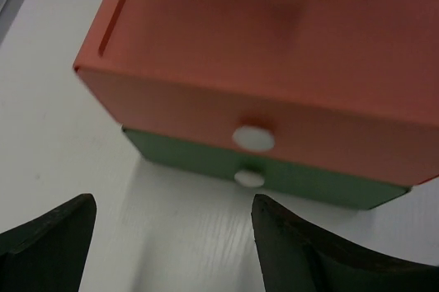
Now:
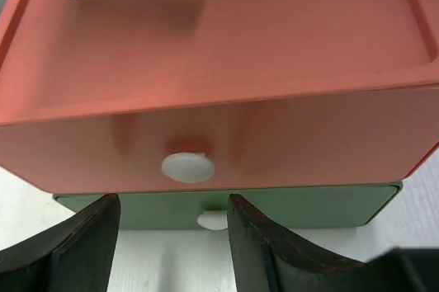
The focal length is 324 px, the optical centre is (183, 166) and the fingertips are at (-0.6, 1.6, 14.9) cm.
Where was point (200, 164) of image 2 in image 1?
[265, 138]
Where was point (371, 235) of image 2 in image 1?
[369, 219]
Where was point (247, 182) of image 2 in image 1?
[292, 158]
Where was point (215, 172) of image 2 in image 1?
[274, 147]
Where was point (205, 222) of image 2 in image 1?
[239, 177]
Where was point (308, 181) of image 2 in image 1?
[341, 167]
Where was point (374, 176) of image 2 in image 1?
[394, 176]
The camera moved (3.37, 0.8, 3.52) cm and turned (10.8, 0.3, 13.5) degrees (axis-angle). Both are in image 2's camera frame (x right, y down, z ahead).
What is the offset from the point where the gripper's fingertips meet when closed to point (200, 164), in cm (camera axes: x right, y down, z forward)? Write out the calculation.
Same point in image 1: (265, 138)
Lens distortion: small
With the camera's turn undone = (265, 138) rotated by (-10.8, -0.3, -13.5) degrees = (261, 181)
Shift in x = 261 - 200 = 61 px
Pixels from centre = 261 - 183 = 78 px
Depth = (focal length × move right - pixels from centre × move ahead) / shift = (324 × 3.37 - 78 × 3.52) / 61 = (1091.88 - 274.56) / 61 = 817.32 / 61 = 13.4 cm
Right of the camera = (x - centre x) × depth / focal length = (200 - 183) × 13.4 / 324 = 0.7 cm
Down from the camera = (y - centre y) × depth / focal length = (164 - 166) × 13.4 / 324 = -0.1 cm
Offset = (right, down, depth) - fingertips = (0.7, -0.1, 13.4) - (-0.6, 1.6, 14.9) = (1.3, -1.7, -1.5) cm
Between the fingers? no
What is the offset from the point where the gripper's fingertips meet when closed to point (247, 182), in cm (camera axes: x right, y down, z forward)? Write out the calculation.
Same point in image 1: (292, 158)
Lens distortion: small
With the camera's turn undone = (292, 158) rotated by (-10.8, -0.3, -13.5) degrees = (293, 194)
Shift in x = 293 - 247 = 46 px
Pixels from centre = 293 - 183 = 110 px
Depth = (focal length × move right - pixels from centre × move ahead) / shift = (324 × 3.37 - 110 × 3.52) / 46 = (1091.88 - 387.2) / 46 = 704.68 / 46 = 15.3 cm
Right of the camera = (x - centre x) × depth / focal length = (247 - 183) × 15.3 / 324 = 3.0 cm
Down from the camera = (y - centre y) × depth / focal length = (182 - 166) × 15.3 / 324 = 0.8 cm
Offset = (right, down, depth) - fingertips = (3.0, 0.8, 15.3) - (-0.6, 1.6, 14.9) = (3.6, -0.8, 0.4) cm
Between the fingers? maybe
